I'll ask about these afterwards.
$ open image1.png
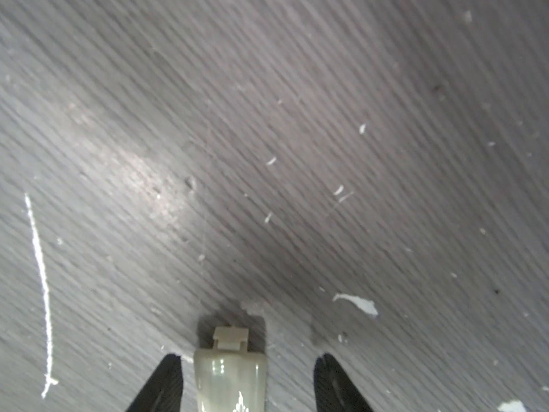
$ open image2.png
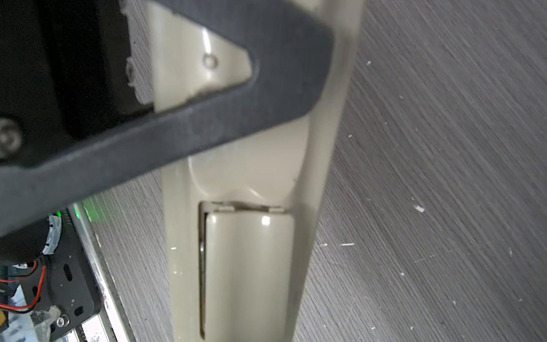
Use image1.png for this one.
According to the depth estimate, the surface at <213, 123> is 3 inches from the camera.
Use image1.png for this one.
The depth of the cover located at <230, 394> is 4 inches.
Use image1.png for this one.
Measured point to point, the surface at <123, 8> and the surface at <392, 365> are 5 inches apart.
